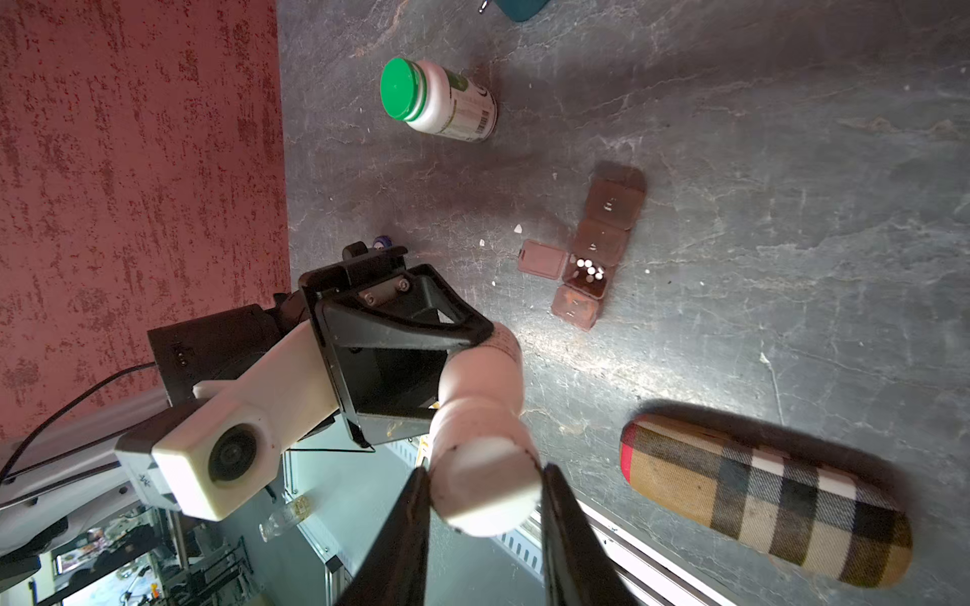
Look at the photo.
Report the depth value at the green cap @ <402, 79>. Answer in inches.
Approximately 10.3 inches.
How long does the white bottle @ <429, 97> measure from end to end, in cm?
Approximately 11.0 centimeters.
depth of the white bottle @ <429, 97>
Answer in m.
Approximately 0.270 meters.
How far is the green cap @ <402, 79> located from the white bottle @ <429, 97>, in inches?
Approximately 0.9 inches.
